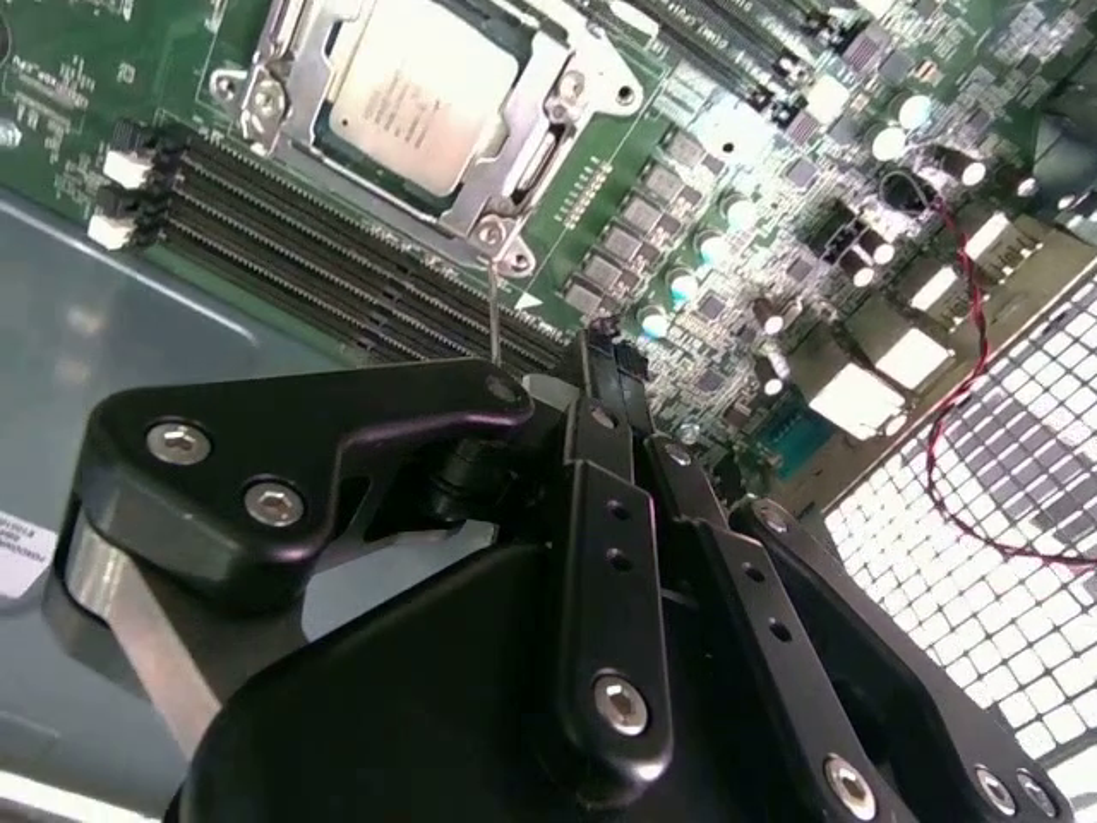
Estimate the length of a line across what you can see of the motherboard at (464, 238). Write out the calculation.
True size ≈ 26.5 cm
Edges: (89, 238), (1039, 238)
Apparent size = 1039 - 89 = 950 px
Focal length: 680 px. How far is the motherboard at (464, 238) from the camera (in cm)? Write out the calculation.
Depth = focal length * true size / apparent size = 680 * 26.5 / 950 = 19.0 cm
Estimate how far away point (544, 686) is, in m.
0.07
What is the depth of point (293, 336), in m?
0.22
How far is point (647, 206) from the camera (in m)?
0.19
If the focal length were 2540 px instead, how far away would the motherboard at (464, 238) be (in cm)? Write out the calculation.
Depth = focal length * true size / apparent size = 2540 * 26.5 / 950 = 70.9 cm
